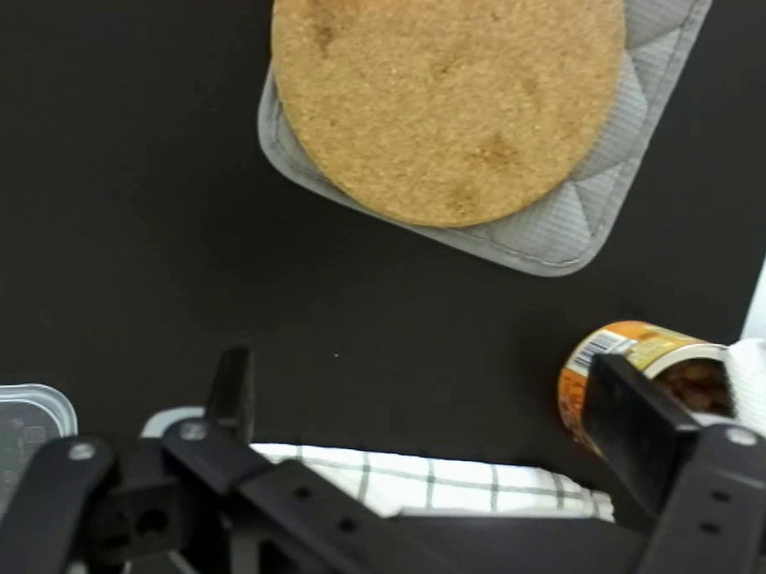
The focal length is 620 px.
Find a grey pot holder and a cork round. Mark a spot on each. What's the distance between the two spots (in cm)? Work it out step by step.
Grey pot holder: pixel (544, 241), depth: about 33.8 cm
Cork round: pixel (447, 93), depth: about 31.1 cm
Offset across the image: about 9.3 cm
Depth offset = 33.8 - 31.1 = 2.7 cm
Distance = sqrt(offset across the image^2 + depth offset^2) = sqrt(9.3^2 + 2.7^2) = 9.7 cm
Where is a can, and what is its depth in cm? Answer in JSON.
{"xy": [650, 344], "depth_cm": 32.1}
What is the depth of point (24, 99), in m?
0.31
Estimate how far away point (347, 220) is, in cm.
33.4
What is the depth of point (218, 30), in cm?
31.1
